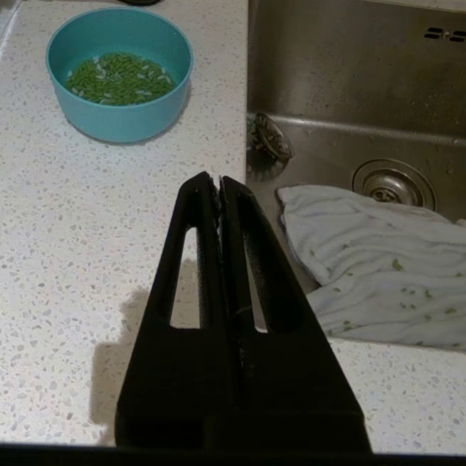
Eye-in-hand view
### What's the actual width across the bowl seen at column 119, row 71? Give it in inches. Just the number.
4

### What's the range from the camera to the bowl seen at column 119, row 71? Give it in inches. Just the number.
15

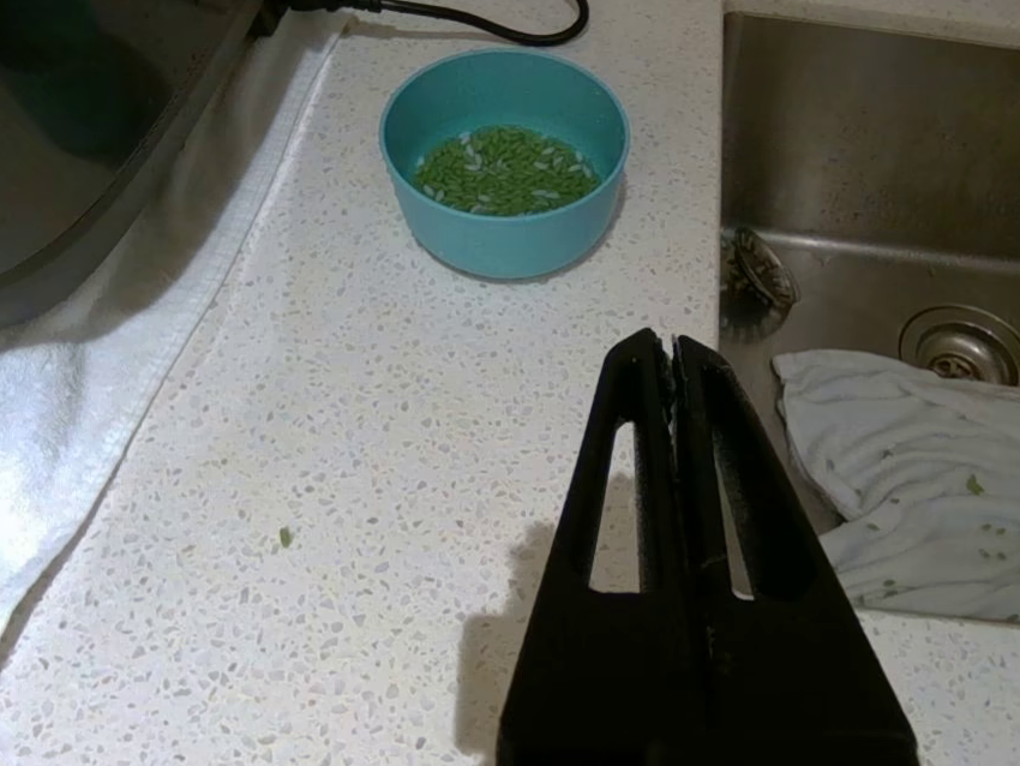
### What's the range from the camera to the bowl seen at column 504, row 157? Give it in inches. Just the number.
15

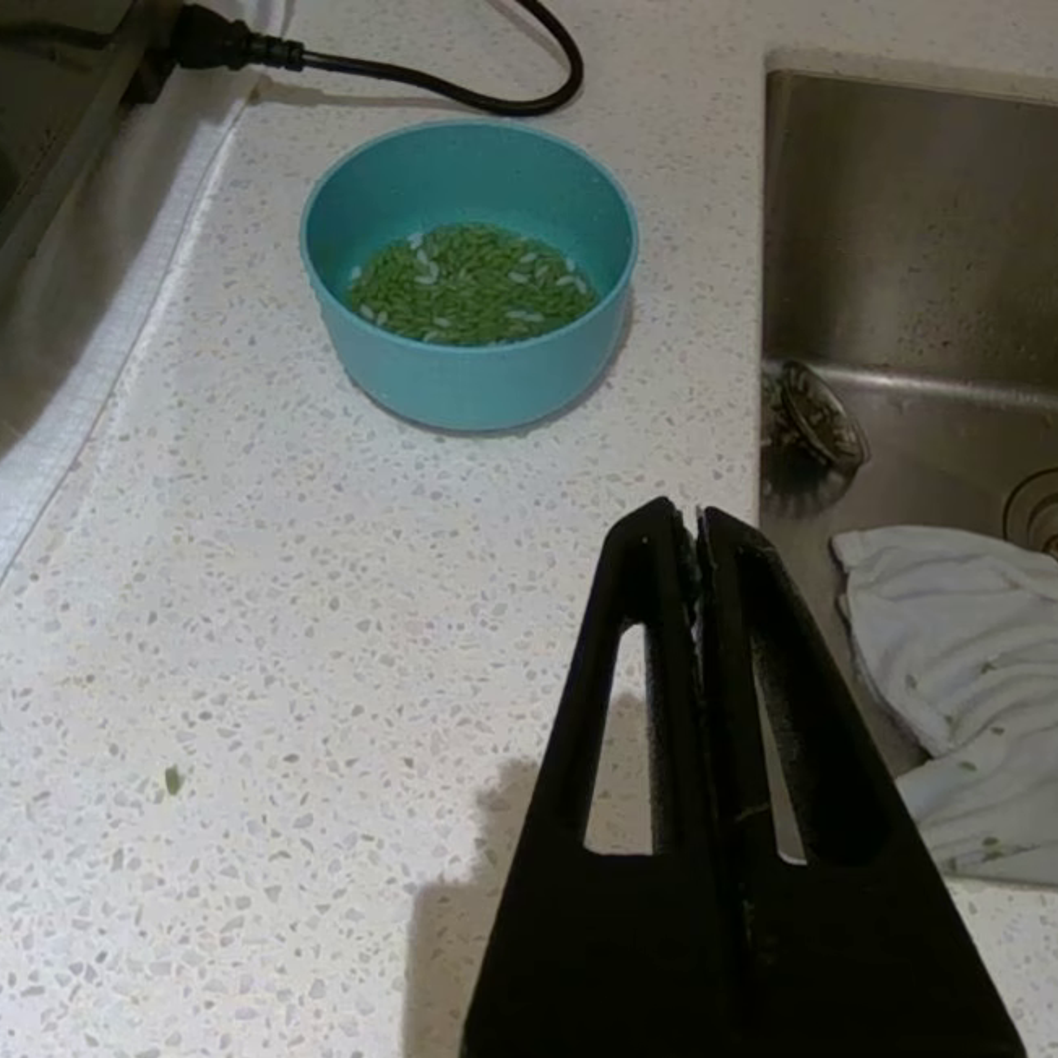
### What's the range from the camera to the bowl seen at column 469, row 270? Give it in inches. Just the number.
15

